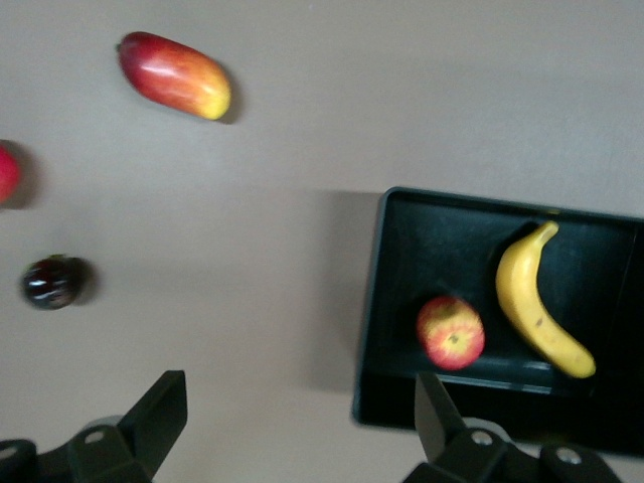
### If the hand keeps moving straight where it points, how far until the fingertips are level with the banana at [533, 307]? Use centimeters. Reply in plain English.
The approach depth from the fingertips to the banana at [533, 307] is about 26.5 cm.

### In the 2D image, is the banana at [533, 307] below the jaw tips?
No.

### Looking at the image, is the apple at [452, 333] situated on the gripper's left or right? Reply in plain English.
To center on the apple at [452, 333], the arm must translate right.

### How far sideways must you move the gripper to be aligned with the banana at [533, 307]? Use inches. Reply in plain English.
To line the gripper up with the banana at [533, 307], it needs to move 9.5 in right.

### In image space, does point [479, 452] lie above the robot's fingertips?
No.

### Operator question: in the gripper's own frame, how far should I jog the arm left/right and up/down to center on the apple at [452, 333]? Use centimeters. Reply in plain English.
The in-plane displacement from the gripper axis to the apple at [452, 333] amounts to 14.2 cm right and 5.0 cm down.

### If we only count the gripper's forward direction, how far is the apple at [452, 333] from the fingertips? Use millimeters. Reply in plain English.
The along-axis distance from the fingertips to the apple at [452, 333] works out to 238 mm.

